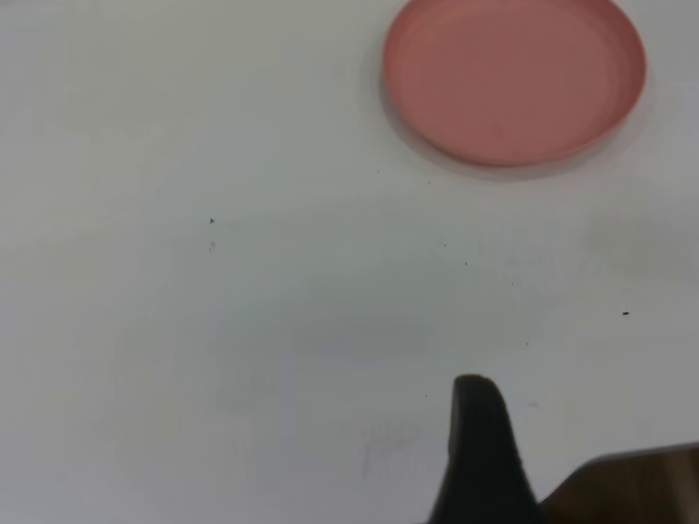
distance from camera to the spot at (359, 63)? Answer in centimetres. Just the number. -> 55.5
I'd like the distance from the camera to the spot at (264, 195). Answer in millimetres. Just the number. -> 504
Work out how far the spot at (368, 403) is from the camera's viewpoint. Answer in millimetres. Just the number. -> 427
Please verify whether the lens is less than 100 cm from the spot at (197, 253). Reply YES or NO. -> YES
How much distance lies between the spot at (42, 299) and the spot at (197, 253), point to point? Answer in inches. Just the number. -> 4.3
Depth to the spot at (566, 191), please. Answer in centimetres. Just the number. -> 48.8
